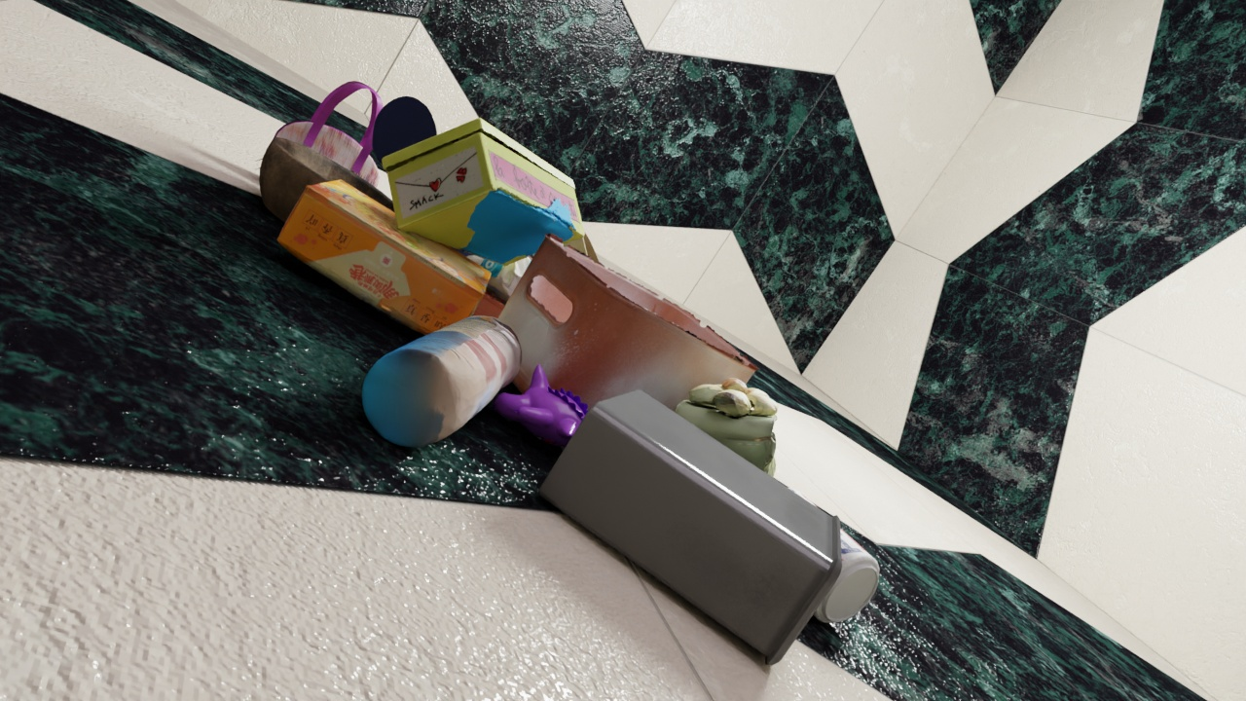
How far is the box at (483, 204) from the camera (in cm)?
96.6
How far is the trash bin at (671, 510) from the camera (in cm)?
75.2
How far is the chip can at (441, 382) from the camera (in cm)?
73.1
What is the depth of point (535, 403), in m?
0.806
